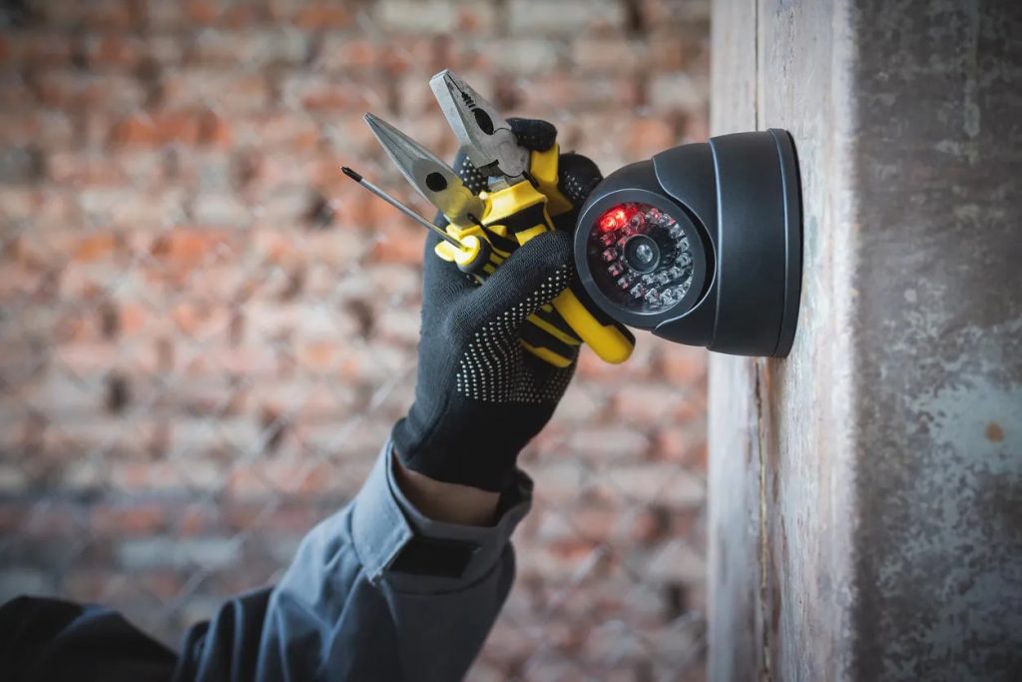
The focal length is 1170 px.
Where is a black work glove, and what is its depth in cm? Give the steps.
Pixel: (488, 348)
Opposite edges: (445, 480), (556, 131)
Size in pixels = √((556 − 445)² + (480 − 131)²) = 366 px
Real size ≈ 20.0 cm
Depth = focal length × real size ÷ size in pixels = 1170 × 20.0 ÷ 366 = 63.9 cm
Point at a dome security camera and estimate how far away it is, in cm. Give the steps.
Pixel: (701, 245)
Opposite edges: (577, 259), (799, 232)
Size in pixels = √((799 − 577)² + (259 − 232)²) = 224 px
Real size ≈ 10.2 cm
Depth = focal length × real size ÷ size in pixels = 1170 × 10.2 ÷ 224 = 53.3 cm
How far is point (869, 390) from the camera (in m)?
0.464
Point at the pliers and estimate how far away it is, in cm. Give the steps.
Pixel: (501, 214)
Opposite edges: (431, 79), (607, 360)
Size in pixels = √((607 − 431)² + (360 − 79)²) = 332 px
Real size ≈ 16.7 cm
Depth = focal length × real size ÷ size in pixels = 1170 × 16.7 ÷ 332 = 58.9 cm
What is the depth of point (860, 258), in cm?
46.3
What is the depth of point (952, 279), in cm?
45.9
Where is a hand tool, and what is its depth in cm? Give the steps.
Pixel: (521, 199)
Opposite edges: (445, 70), (620, 362)
Size in pixels = √((620 − 445)² + (362 − 70)²) = 340 px
Real size ≈ 17.0 cm
Depth = focal length × real size ÷ size in pixels = 1170 × 17.0 ÷ 340 = 58.5 cm
